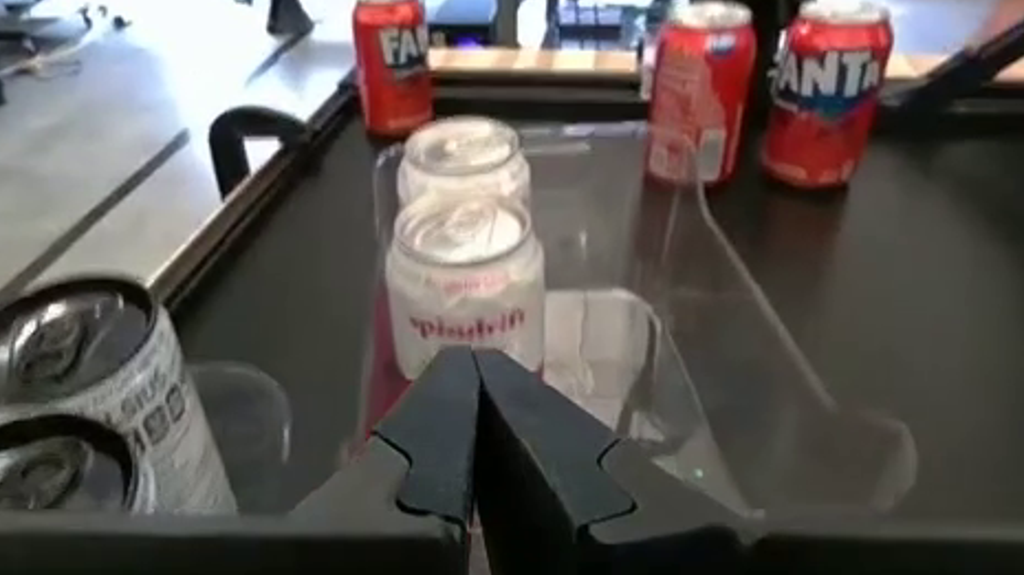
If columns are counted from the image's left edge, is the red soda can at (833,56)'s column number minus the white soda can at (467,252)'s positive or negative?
positive

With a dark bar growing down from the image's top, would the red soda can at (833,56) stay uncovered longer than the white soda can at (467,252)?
no

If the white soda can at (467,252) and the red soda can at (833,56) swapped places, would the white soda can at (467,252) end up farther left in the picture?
no

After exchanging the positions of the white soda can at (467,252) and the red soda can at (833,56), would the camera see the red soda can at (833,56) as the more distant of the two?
no

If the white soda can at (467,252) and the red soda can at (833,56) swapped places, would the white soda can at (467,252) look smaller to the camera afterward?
yes

